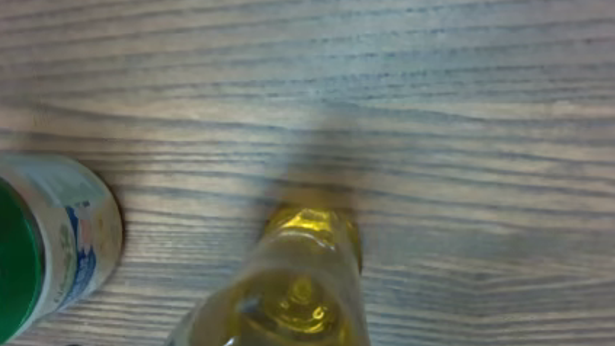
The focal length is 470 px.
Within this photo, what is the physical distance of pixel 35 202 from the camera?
0.512ft

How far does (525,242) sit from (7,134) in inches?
9.20

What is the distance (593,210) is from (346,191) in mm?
104

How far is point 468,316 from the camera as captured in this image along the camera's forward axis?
7.96 inches

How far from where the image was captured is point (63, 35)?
20.9cm

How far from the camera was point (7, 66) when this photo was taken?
211 mm

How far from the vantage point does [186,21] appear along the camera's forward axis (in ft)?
0.670

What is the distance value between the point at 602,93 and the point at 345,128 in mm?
106

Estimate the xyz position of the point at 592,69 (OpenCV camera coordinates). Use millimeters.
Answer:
(116, -42, 193)

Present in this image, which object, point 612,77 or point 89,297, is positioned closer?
point 612,77

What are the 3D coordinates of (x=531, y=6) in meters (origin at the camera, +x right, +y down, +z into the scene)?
(0.091, -0.067, 0.193)

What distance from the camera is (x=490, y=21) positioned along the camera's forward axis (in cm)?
19.5

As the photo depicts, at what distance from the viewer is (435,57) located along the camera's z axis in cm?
19.7

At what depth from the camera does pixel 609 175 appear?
0.194 m

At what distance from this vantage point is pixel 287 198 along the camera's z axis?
20.5 centimetres

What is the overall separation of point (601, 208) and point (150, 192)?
0.193 m

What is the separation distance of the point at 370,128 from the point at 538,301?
0.104 metres

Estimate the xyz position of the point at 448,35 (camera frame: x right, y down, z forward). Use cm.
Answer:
(5.8, -5.6, 19.7)

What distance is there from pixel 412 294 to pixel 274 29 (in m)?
0.128

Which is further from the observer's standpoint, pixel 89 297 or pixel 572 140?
pixel 89 297
